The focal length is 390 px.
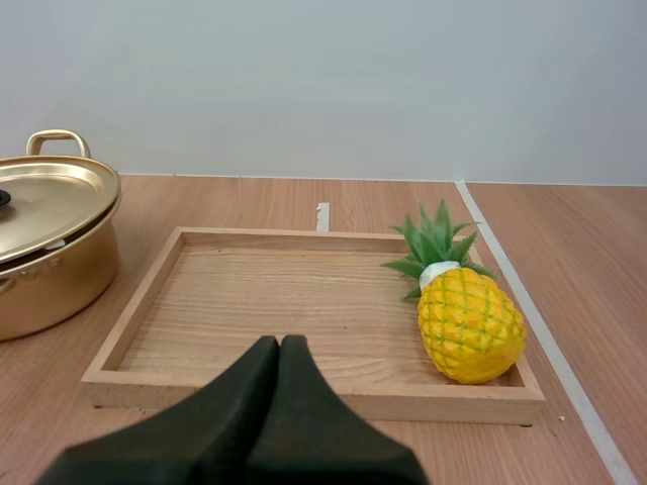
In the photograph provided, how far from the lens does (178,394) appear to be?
221mm

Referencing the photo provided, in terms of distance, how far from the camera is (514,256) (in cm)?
35.8

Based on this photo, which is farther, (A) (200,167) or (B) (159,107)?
(A) (200,167)

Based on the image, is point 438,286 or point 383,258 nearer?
point 438,286

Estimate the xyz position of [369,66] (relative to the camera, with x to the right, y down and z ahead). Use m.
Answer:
(0.044, -0.184, 0.397)

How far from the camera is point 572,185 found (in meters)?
0.476

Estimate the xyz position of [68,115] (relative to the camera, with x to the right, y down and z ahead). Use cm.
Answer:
(-29.1, -14.8, 43.8)

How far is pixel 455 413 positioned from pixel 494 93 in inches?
13.25

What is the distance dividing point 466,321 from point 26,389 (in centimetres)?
26.7

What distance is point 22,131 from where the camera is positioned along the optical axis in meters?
0.451

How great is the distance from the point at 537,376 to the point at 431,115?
288mm

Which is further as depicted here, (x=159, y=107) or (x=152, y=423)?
(x=159, y=107)

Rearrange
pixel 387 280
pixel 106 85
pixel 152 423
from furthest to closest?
pixel 106 85
pixel 387 280
pixel 152 423

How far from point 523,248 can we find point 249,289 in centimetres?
25.6

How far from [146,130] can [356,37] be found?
25.5 centimetres

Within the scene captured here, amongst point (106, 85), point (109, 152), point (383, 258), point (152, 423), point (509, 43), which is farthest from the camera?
point (109, 152)

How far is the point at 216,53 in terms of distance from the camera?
0.392 metres

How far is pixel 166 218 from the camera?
1.318ft

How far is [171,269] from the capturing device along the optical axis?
32.1 cm

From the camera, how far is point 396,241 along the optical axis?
1.111 feet

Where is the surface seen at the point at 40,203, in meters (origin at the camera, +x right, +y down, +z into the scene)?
(-0.206, -0.031, 0.280)

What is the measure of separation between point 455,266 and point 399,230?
11.9 cm

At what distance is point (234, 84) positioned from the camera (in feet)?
1.349
